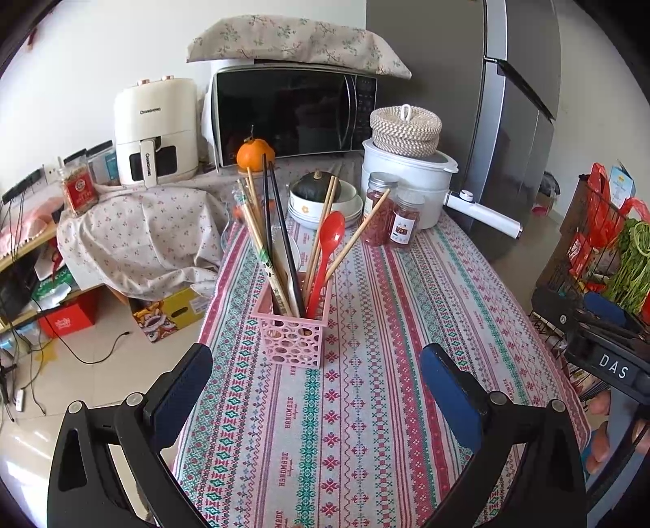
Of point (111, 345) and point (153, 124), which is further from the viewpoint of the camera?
point (111, 345)

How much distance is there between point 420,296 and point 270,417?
0.313 meters

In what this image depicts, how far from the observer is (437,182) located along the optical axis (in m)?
0.476

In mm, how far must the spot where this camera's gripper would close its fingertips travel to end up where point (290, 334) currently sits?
138

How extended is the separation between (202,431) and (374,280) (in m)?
0.364

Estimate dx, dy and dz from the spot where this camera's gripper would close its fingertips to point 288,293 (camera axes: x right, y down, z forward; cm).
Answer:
(-3.3, -1.2, 15.5)

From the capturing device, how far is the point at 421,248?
1.721 ft

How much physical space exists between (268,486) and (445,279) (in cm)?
45.4

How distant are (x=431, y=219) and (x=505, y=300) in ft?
0.857

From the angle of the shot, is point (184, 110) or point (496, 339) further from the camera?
point (184, 110)

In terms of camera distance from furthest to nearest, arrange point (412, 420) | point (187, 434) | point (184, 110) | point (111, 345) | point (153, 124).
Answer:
point (111, 345), point (184, 110), point (153, 124), point (412, 420), point (187, 434)

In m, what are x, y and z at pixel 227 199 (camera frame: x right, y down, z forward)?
(-0.240, -0.200, 0.614)

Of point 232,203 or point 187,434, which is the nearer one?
point 187,434

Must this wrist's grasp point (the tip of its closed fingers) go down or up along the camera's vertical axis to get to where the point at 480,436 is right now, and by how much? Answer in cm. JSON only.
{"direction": "down", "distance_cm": 1.7}

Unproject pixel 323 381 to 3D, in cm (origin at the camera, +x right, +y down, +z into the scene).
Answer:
(0.7, 13.4, 29.2)

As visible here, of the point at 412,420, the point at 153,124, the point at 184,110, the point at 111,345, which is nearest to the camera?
the point at 412,420

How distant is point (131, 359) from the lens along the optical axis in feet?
1.912

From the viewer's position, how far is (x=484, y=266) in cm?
48.5

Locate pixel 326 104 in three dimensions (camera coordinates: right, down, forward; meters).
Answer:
(0.024, -0.454, 0.557)

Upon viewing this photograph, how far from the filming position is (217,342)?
1.067ft

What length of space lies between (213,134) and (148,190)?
217mm

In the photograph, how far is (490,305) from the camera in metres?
0.394

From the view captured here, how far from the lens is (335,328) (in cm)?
35.9

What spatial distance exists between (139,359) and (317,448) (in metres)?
0.661

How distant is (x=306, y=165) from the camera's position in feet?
2.209

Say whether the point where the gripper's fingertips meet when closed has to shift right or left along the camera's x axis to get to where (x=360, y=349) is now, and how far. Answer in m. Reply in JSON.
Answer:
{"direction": "right", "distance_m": 0.059}

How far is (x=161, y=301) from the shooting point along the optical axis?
600mm
